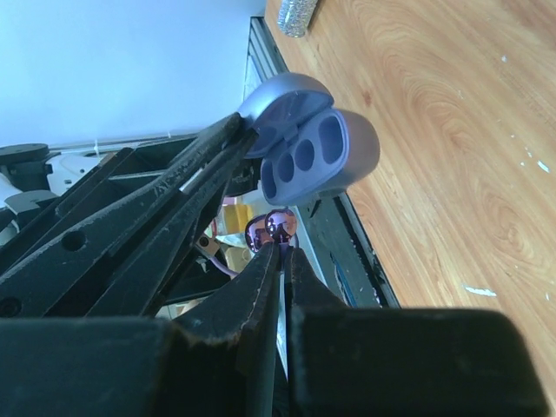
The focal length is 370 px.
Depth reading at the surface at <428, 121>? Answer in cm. 29.1
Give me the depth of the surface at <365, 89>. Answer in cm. 37.4
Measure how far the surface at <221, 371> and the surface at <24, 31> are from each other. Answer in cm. 76.4
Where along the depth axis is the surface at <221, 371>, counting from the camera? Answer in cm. 5.1
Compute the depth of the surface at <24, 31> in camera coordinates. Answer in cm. 62.1
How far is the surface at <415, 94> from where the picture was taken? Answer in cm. 30.2
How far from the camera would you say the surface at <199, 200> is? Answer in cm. 15.3
